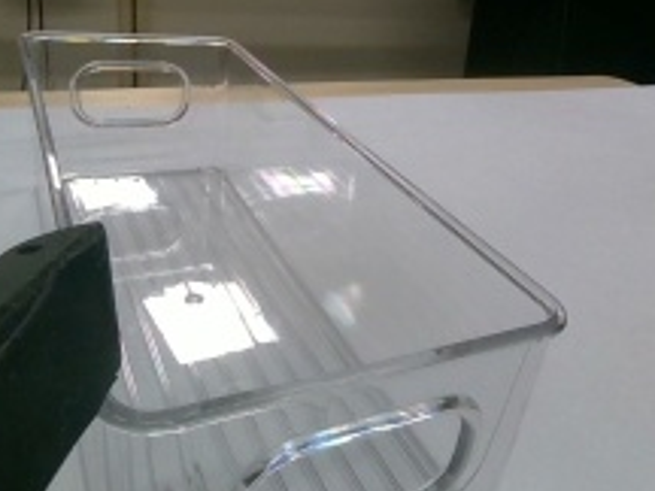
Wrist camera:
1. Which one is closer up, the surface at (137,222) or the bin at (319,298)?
Should be the bin at (319,298).
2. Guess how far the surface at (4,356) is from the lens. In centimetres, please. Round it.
Depth: 7 cm.
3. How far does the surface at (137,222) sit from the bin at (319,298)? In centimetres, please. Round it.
Close to 10 cm.
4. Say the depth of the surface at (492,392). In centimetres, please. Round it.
14 cm or so.
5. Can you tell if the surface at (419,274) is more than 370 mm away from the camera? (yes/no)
no
